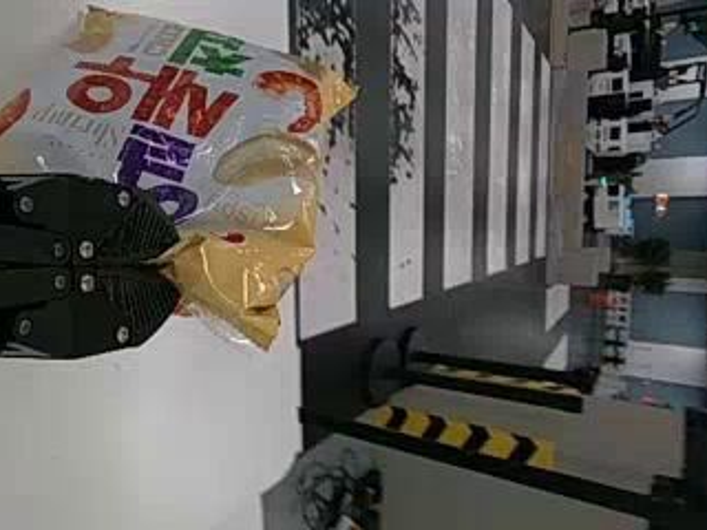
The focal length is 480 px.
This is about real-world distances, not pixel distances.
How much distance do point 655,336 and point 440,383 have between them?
12135mm

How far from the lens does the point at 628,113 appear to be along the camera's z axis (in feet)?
26.357

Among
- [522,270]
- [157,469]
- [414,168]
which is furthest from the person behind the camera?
[522,270]

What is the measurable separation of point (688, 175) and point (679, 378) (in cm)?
482.9

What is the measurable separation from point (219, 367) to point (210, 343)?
28 millimetres

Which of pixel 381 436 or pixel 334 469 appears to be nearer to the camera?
pixel 381 436

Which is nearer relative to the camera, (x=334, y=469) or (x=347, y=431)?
(x=347, y=431)

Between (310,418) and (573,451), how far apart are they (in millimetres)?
1145

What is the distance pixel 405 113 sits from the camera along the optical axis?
2.452 m

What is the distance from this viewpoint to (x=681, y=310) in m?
11.699

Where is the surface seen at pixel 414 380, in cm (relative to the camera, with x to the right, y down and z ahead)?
(27.3, 52.9, 220.2)

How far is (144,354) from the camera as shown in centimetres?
37.1

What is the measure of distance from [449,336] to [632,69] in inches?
307.47

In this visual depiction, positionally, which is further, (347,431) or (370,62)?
(370,62)

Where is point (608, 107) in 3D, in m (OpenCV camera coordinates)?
(4.122, -2.563, 7.906)

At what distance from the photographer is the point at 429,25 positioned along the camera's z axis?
2.670m

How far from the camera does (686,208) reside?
1154.6cm

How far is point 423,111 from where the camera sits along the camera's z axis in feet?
8.688

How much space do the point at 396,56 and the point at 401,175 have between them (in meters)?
0.576

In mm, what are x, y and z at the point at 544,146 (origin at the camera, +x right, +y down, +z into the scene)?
(2166, -1347, 5541)

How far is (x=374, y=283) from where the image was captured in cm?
226.4

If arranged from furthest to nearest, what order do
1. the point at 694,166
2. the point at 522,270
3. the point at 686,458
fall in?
the point at 694,166 → the point at 522,270 → the point at 686,458

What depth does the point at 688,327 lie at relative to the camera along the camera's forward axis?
1164.0cm
